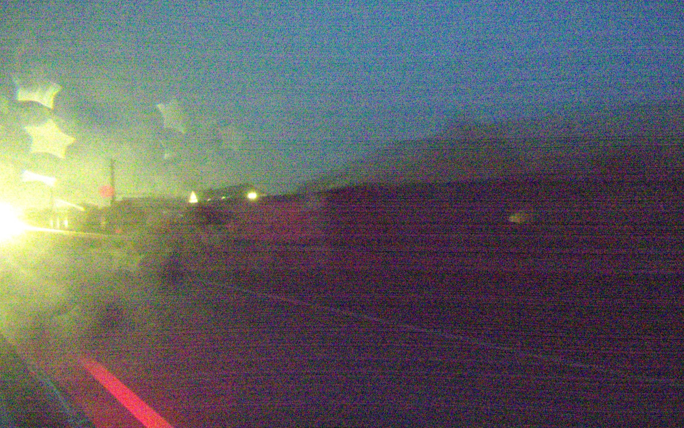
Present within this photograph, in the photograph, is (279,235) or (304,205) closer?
(304,205)

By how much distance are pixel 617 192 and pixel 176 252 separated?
1449 centimetres

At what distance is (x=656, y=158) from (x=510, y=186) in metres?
1.88

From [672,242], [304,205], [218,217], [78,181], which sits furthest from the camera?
[78,181]

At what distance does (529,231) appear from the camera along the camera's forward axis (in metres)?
5.95

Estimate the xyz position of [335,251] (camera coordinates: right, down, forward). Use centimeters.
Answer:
(-2, 88, 833)

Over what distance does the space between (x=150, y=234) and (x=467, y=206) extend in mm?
14960

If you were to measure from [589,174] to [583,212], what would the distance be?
55 centimetres

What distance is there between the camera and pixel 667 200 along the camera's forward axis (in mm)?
4787

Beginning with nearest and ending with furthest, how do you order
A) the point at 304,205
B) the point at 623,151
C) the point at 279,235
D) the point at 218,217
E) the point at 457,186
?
the point at 623,151, the point at 457,186, the point at 304,205, the point at 279,235, the point at 218,217

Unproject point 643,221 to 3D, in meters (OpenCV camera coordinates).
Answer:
(4.28, 0.12, 4.96)

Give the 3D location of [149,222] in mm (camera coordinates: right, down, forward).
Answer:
(-8872, 434, 16806)

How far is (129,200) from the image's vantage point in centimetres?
1882

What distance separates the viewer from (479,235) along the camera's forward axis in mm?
6493

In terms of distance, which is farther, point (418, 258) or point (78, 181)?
point (78, 181)

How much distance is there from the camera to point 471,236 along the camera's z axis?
654 cm

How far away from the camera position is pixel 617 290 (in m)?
4.33

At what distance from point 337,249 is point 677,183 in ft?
20.0

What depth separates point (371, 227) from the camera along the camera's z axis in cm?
804

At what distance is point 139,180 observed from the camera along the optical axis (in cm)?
1900

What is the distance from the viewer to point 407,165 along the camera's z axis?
9.77m

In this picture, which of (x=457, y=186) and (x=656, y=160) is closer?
(x=656, y=160)

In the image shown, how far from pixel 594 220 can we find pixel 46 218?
48.1 meters
